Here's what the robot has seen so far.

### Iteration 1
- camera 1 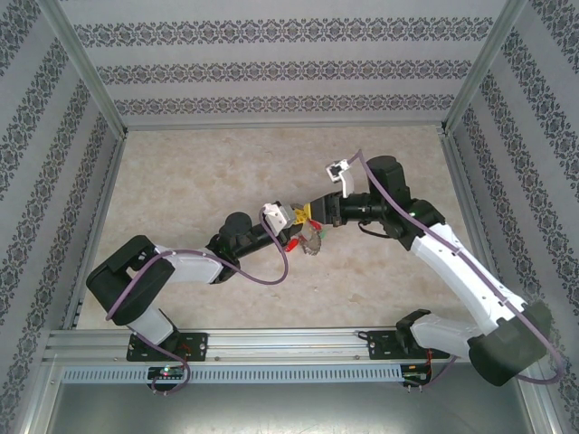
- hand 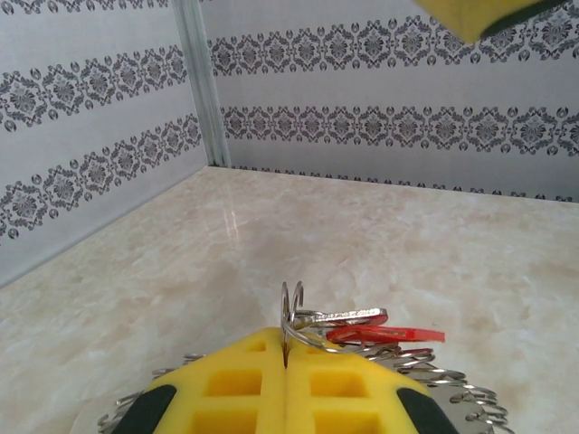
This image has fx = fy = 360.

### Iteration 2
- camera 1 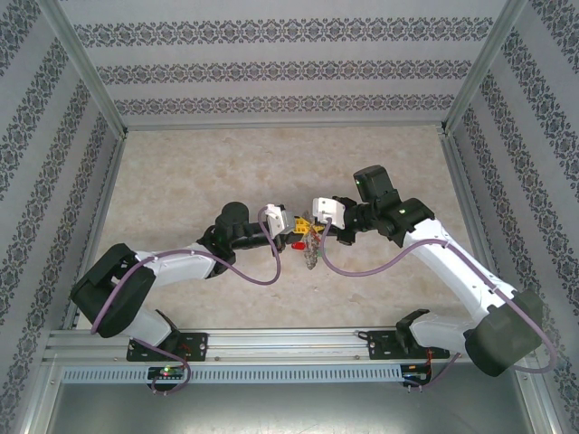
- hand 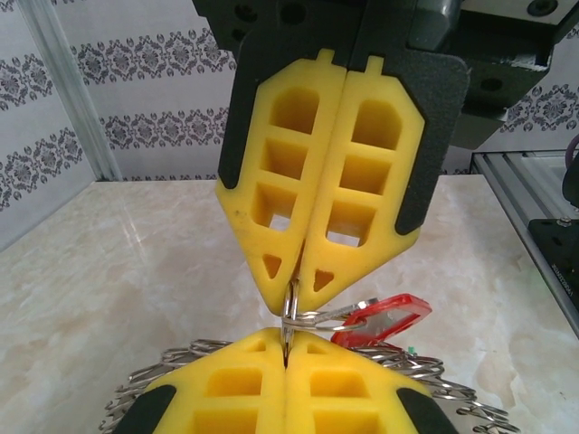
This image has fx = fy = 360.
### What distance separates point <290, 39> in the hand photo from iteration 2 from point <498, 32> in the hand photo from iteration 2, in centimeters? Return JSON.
{"value_cm": 6}


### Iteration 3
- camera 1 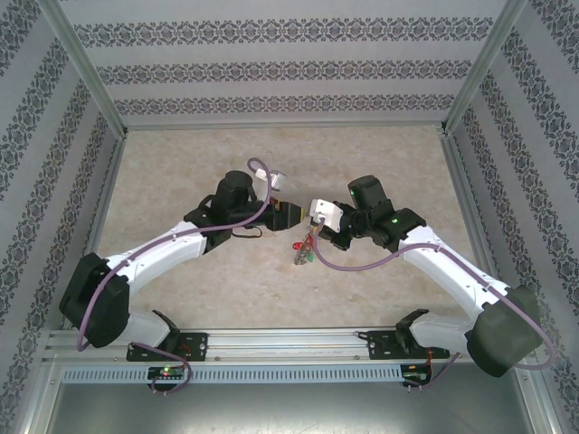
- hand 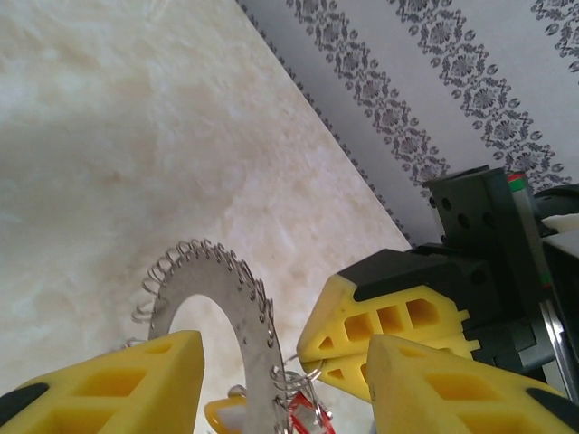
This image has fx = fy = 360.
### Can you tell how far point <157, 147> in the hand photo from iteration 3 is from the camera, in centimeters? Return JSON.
{"value_cm": 35}

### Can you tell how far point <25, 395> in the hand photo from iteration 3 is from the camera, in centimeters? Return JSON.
{"value_cm": 6}

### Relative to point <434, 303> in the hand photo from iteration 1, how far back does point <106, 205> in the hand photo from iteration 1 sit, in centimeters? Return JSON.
{"value_cm": 26}

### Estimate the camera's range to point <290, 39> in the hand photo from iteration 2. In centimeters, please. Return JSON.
{"value_cm": 8}

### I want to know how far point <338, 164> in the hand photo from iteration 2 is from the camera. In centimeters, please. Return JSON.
{"value_cm": 8}

